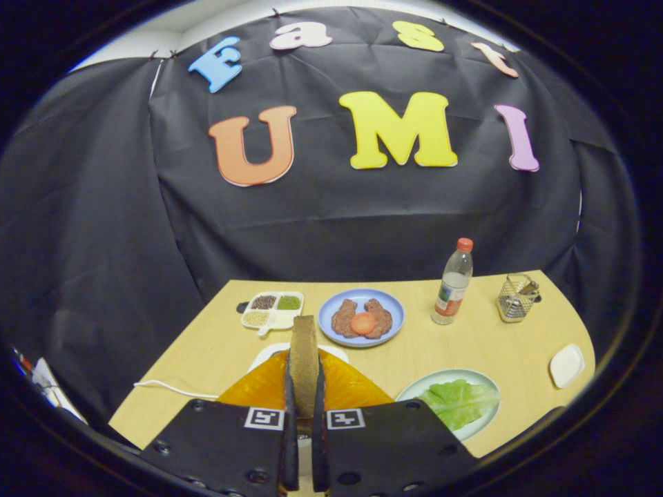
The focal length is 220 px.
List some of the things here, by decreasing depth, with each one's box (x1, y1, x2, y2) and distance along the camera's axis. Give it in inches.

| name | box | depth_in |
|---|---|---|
| blue plate | [318, 289, 405, 348] | 23.3 |
| white divided tray | [241, 291, 304, 336] | 21.5 |
| yellow letter | [339, 92, 458, 169] | 20.4 |
| brown meat patty | [332, 299, 358, 338] | 20.1 |
| brown meat patty | [364, 298, 392, 339] | 19.2 |
| red tomato slice | [351, 312, 375, 335] | 18.7 |
| clear plastic bottle | [431, 237, 473, 324] | 15.1 |
| white round plate | [396, 369, 501, 441] | 11.3 |

